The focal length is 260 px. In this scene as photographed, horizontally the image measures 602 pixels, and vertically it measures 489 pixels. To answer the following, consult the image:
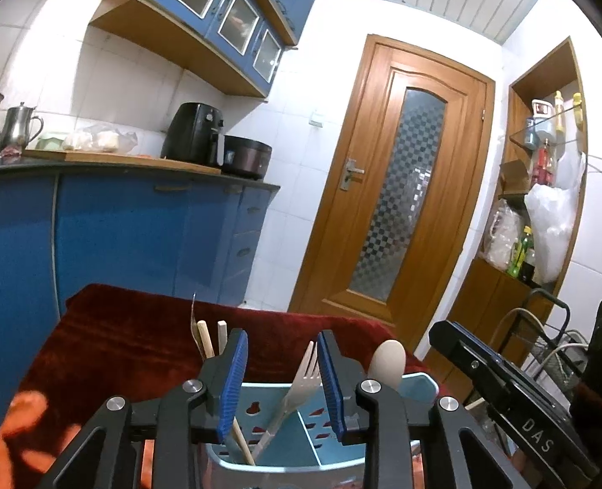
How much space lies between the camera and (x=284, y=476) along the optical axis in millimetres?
91

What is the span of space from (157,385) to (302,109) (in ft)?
5.076

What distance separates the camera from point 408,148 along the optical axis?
133.5 cm

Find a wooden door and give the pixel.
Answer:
(401, 198)

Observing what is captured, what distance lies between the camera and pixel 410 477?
38 mm

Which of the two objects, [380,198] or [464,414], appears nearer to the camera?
[464,414]

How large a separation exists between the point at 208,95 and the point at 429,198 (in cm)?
141.5

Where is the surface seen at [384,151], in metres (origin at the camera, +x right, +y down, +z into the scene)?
(0.471, -0.532, 1.363)

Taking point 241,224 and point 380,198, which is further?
point 380,198

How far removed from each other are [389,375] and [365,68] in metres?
1.656

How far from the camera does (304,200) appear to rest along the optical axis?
1506 millimetres

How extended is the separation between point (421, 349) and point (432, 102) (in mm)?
1513

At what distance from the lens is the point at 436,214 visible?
52.76 inches

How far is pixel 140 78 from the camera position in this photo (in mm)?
833

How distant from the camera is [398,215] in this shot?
1407 millimetres

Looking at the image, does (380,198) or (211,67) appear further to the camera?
(380,198)

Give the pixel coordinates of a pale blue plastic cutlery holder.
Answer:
(303,453)

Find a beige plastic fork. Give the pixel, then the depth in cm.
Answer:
(297, 396), 14.7 cm

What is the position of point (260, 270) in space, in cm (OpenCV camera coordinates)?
(-25.6, 16.3, 162.6)

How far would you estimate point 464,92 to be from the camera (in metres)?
1.171
